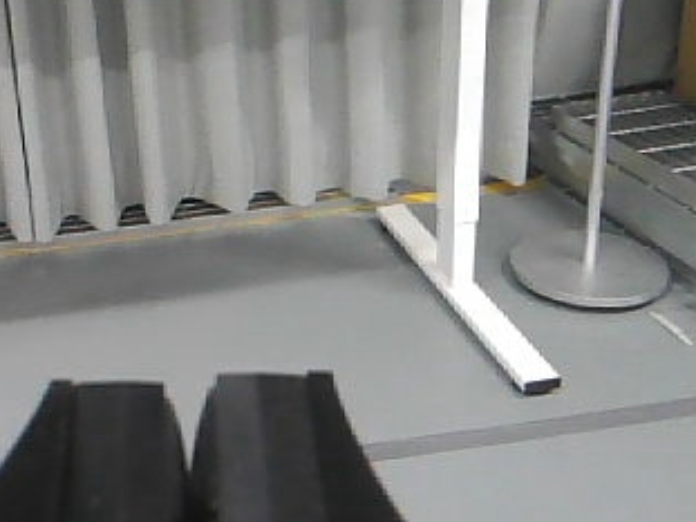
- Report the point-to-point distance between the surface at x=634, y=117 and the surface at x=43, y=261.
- My estimate is 4.0 ft.
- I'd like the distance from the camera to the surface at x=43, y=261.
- Maybe 7.1 ft.
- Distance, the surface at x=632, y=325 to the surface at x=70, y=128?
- About 3.6 ft, straight-line.
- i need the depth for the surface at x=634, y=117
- Depth: 7.6 ft.
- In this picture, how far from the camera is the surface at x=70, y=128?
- The camera is 7.0 ft from the surface at x=70, y=128.
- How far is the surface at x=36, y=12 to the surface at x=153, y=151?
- It comes to 1.2 ft.
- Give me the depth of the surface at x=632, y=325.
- Around 6.5 ft.
